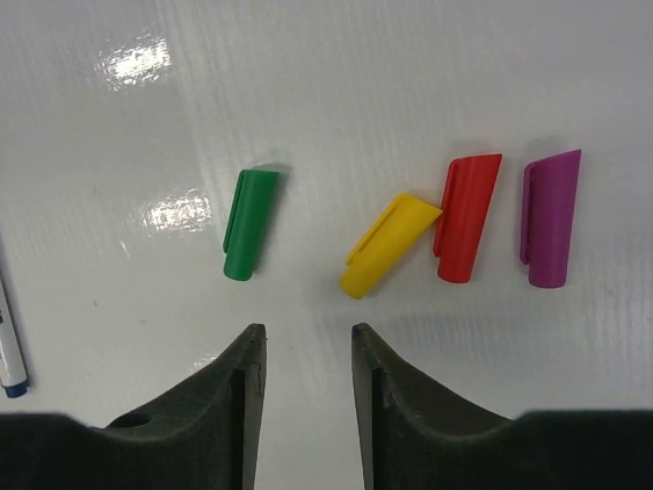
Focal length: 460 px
### Filling the blank in 'the green cap near (253, 202) is to the ___ of the yellow cap near (408, 215)', which word makes it true, left or right?
Left.

### After swapping the positions of the green cap near (253, 202) and the yellow cap near (408, 215) in an editor, which side of the green cap near (253, 202) is the yellow cap near (408, 215) on, right or left?
Left.

